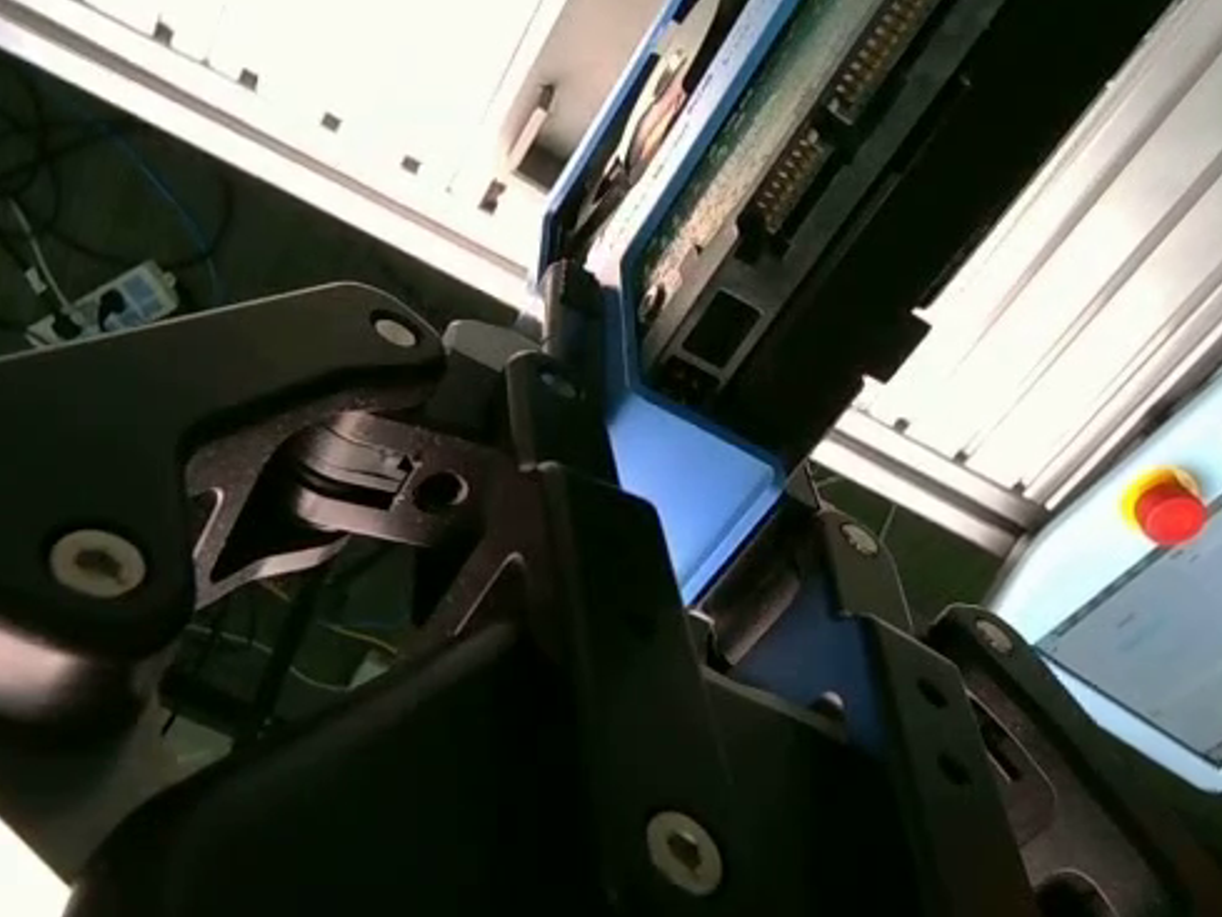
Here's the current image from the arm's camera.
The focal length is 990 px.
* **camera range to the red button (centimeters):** 47.0
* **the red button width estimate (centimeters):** 3.1
